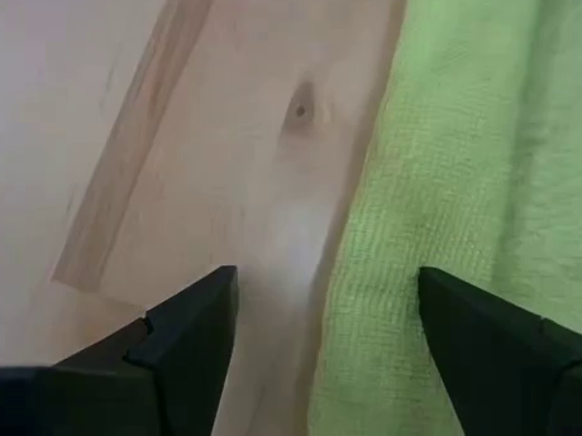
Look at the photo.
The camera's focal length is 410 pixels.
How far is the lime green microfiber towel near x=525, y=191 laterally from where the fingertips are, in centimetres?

Right by 6.0 cm

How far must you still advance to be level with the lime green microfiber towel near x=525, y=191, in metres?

0.020 m

